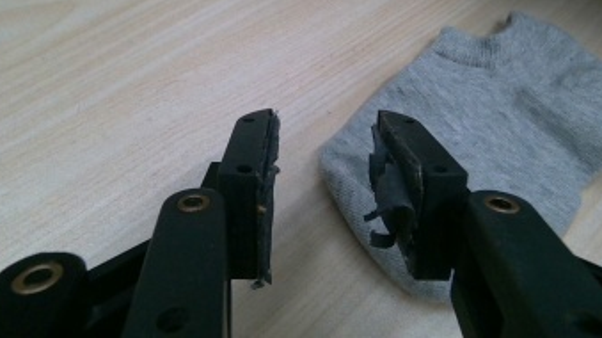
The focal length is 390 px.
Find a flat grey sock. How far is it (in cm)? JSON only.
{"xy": [503, 132], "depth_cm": 15.4}
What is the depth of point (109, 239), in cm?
11.5
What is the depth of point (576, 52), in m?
0.171
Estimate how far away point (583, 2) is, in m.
0.208
